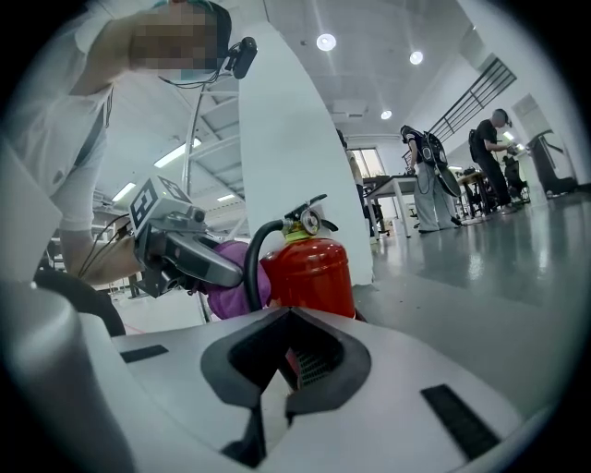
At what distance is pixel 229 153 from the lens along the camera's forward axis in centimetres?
67.7

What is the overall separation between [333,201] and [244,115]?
1.167 feet

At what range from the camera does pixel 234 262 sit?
14.4 cm

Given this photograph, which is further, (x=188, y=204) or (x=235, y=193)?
(x=235, y=193)

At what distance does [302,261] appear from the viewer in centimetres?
14.0

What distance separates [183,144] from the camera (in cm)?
175.8

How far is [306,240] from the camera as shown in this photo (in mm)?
166

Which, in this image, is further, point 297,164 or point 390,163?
point 390,163

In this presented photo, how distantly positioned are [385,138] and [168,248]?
7.372 meters

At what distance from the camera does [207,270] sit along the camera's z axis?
0.126 m

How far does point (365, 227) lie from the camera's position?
265 mm

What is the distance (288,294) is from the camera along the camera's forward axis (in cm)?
14.1

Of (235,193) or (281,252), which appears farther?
(235,193)

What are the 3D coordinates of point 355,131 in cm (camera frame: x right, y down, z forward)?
(240.0, -403.1, 431.6)

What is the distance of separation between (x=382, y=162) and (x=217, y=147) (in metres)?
6.165

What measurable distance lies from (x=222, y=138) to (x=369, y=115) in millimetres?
5431

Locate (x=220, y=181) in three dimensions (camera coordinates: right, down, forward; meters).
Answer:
(-0.535, -0.407, 0.915)
